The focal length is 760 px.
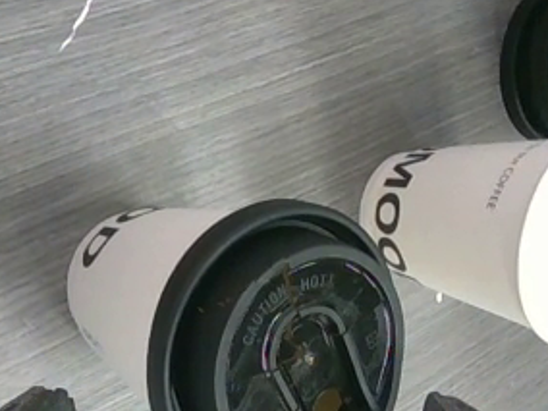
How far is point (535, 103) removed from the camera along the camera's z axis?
1.368ft

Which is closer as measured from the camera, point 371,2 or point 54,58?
point 54,58

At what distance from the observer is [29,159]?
28.6 cm

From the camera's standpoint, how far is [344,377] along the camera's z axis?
22.5cm

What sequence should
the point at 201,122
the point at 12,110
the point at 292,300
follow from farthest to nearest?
the point at 201,122, the point at 12,110, the point at 292,300

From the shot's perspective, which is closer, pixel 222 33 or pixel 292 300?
pixel 292 300

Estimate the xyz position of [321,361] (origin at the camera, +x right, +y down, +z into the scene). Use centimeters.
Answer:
(1.4, 4.6, 22.0)

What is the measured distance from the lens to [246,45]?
1.095 feet

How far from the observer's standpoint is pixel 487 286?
30.5 centimetres

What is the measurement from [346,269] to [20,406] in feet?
0.37

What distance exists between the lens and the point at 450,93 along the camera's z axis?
1.334ft

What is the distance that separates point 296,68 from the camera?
35.0 centimetres

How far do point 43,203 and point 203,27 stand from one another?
9.8 cm

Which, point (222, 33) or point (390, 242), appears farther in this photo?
point (390, 242)

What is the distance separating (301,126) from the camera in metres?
0.35

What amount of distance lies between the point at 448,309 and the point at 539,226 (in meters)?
0.15

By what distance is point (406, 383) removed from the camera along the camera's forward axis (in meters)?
0.41

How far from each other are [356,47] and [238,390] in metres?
0.21

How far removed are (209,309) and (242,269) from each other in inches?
0.56

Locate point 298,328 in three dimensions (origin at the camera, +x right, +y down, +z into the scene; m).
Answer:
(0.007, 0.035, 0.213)

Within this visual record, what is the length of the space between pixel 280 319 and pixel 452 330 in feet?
0.81

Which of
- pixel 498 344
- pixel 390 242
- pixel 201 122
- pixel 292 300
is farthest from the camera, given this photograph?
pixel 498 344

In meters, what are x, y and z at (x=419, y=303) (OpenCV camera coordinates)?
(0.080, 0.054, 0.413)
